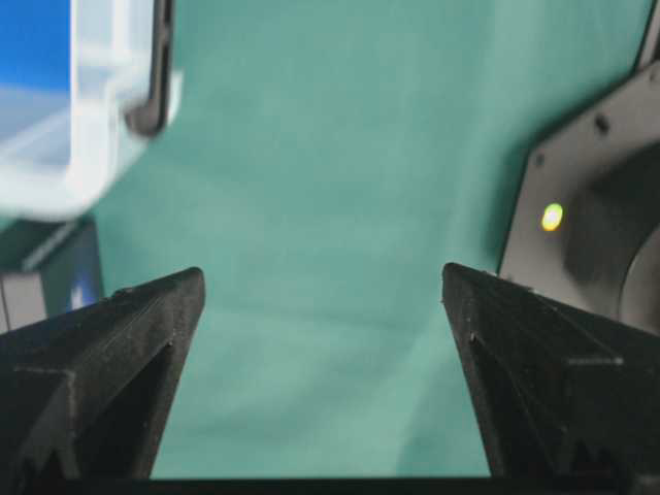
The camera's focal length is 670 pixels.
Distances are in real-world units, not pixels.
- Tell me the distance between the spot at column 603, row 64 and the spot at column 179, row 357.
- 34.4 cm
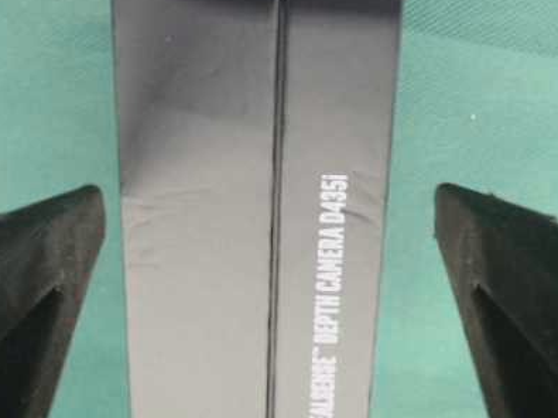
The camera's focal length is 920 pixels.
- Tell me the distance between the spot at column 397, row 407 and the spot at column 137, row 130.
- 16.6 cm
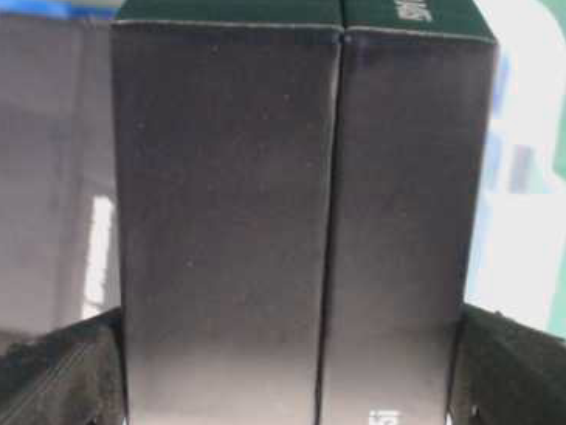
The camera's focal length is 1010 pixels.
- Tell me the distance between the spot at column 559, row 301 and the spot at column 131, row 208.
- 37.1 cm
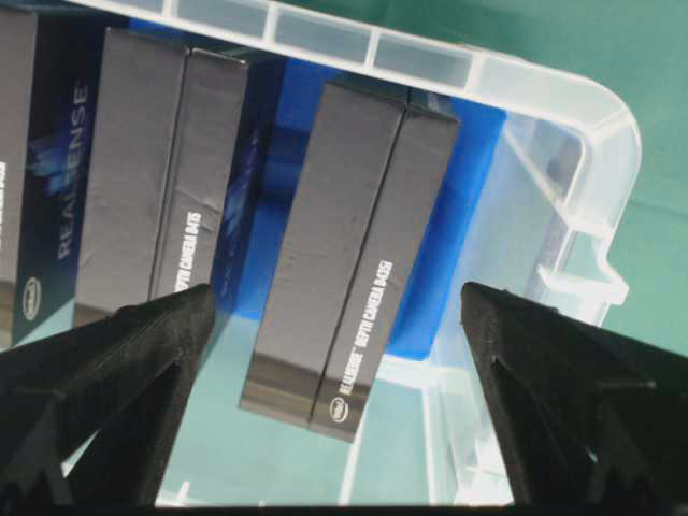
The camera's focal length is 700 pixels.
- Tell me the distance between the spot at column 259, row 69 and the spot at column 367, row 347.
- 11.9 cm
